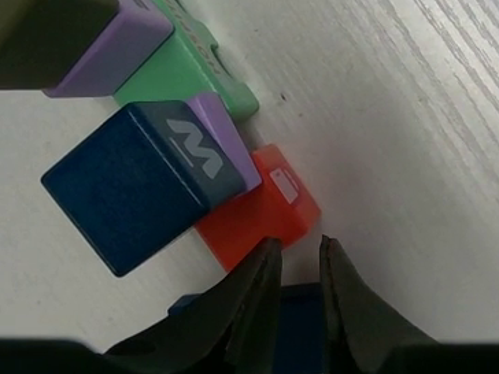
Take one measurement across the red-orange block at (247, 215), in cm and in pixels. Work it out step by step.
Physical span ≈ 3.7 cm
Edge pixels: (207, 244), (300, 178)
Apparent span = √((300 - 207)² + (244 - 178)²) = 114 px
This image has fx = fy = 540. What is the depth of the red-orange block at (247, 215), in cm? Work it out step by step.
Depth = focal length · physical span / apparent span = 540 · 3.7 / 114 = 17.5 cm
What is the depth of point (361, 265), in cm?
19.0
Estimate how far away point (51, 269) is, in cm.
20.8
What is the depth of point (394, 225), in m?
0.186
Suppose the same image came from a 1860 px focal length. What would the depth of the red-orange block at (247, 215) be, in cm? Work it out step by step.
Depth = focal length · physical span / apparent span = 1860 · 3.7 / 114 = 60.4 cm
